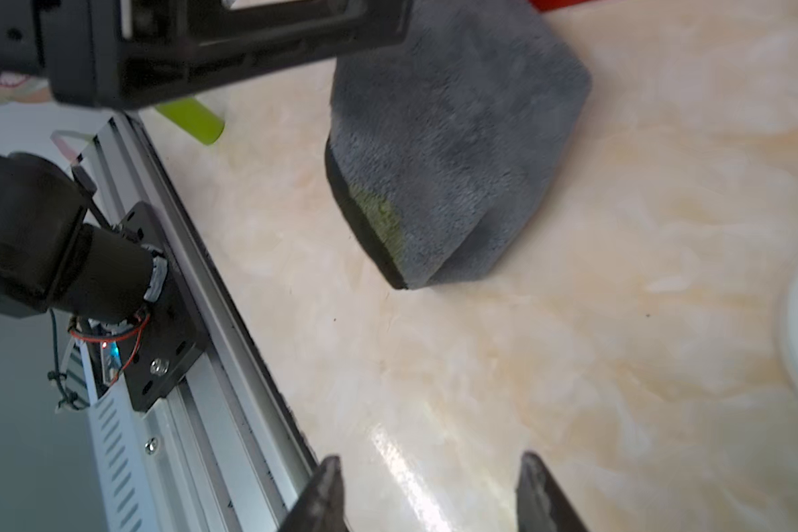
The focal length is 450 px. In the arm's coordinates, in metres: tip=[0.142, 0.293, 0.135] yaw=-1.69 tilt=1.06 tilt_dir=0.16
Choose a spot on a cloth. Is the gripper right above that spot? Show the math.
Cloth: at (456, 113)
Going straight down, the gripper lands at: (561, 502)
Gap right in the picture ≈ -0.008 m
Gap up in the picture ≈ 0.138 m
Picture right, in the arm's axes = (cos(yaw), sin(yaw)) = (cos(-1.69), sin(-1.69)) = (-0.119, -0.993)
Picture up, in the arm's axes = (-sin(yaw), cos(yaw)) = (0.993, -0.119)
Move = gap right · picture right + gap up · picture up = -0.008 · (-0.119, -0.993) + 0.138 · (0.993, -0.119) = (0.138, -0.008) m
Target = tip + move = (0.142, 0.293) + (0.138, -0.008) = (0.280, 0.285) m
Distance to move = √(0.138² + (-0.008)²) = 0.138 m
Lined up (within 0.02 m)? 0.138 ≥ 0.02, so no
